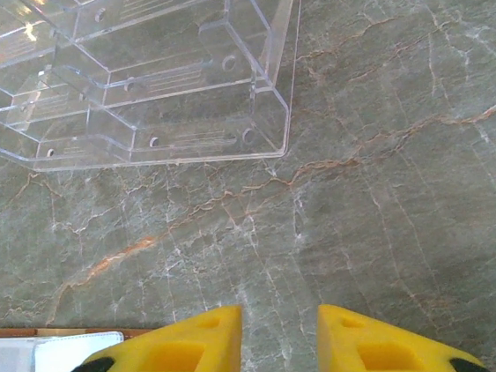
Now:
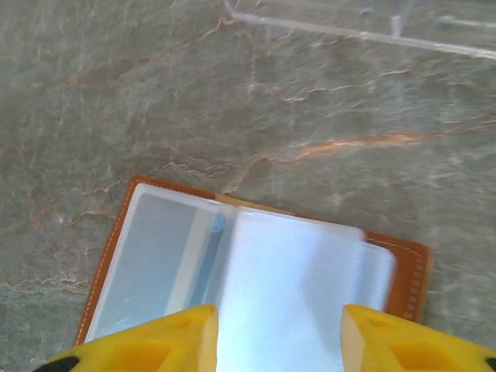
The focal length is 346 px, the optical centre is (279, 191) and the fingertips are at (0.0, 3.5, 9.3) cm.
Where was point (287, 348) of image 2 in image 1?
out of view
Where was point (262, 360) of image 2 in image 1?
out of view
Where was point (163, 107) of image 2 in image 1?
[1, 261]
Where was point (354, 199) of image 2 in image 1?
[125, 303]
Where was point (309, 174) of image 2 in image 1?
[96, 290]
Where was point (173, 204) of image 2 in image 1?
[4, 350]
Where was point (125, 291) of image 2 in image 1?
out of view
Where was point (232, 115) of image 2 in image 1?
[44, 255]
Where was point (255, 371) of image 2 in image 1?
out of view
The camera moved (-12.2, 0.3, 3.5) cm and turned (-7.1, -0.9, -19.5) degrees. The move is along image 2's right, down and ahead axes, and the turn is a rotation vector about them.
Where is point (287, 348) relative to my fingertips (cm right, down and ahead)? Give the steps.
In image 1: out of view, so can't triangulate
Depth ≈ 13.7 cm
Right of the camera = (x - centre x) * depth / focal length = (287 - 279) * 13.7 / 346 = 0.3 cm
Down from the camera = (y - centre y) * depth / focal length = (348 - 191) * 13.7 / 346 = 6.2 cm
From the fingertips = (right, down, depth) - fingertips = (0.3, 6.2, 13.7) - (0.0, 3.5, 9.3) = (0.3, 2.7, 4.4) cm
Between the fingers? no
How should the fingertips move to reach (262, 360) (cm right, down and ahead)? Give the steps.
In image 1: out of view, so can't triangulate
Depth ≈ 14.0 cm
Right of the camera = (x - centre x) * depth / focal length = (262 - 279) * 14.0 / 346 = -0.7 cm
Down from the camera = (y - centre y) * depth / focal length = (360 - 191) * 14.0 / 346 = 6.8 cm
From the fingertips = (right, down, depth) - fingertips = (-0.7, 6.8, 14.0) - (0.0, 3.5, 9.3) = (-0.7, 3.3, 4.7) cm
Between the fingers? no
